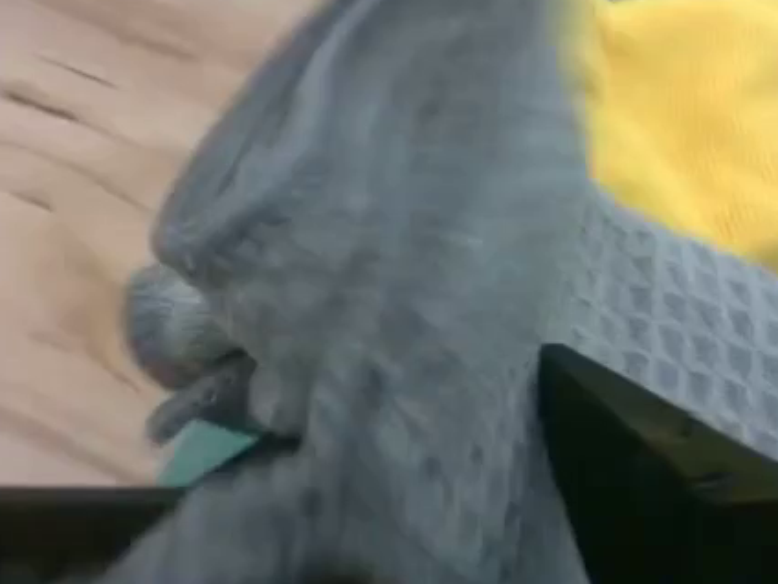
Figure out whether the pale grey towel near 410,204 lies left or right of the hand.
The answer is left.

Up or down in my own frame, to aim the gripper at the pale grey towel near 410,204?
Move the gripper up.

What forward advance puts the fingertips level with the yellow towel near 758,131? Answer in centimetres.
Something like 7.5 cm.

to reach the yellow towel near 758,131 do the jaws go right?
Yes.

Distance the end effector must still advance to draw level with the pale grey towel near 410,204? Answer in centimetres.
1.2 cm in the pointing direction.

